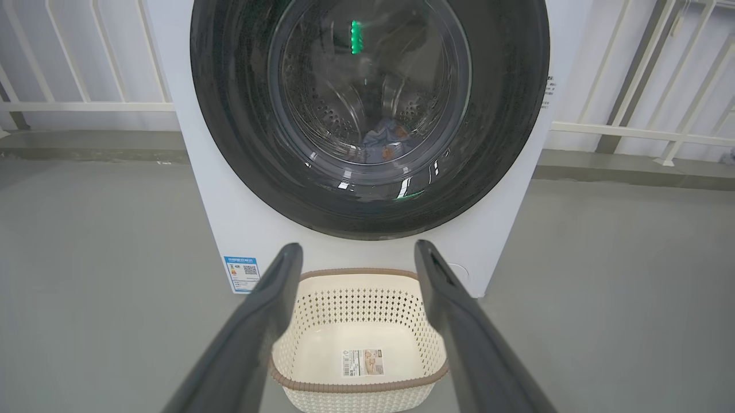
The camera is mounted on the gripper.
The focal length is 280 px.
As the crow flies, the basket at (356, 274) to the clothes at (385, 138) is 26.8 centimeters.
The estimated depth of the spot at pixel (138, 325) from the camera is 55.9 centimeters.
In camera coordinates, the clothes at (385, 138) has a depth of 46.4 centimeters.
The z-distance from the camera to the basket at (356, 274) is 55.0 centimeters.
